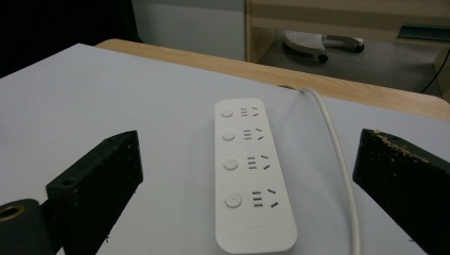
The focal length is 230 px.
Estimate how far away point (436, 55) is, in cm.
162.4
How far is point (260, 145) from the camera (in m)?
0.253
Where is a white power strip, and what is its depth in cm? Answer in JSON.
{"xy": [255, 223], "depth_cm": 18.7}
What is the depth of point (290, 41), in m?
1.770
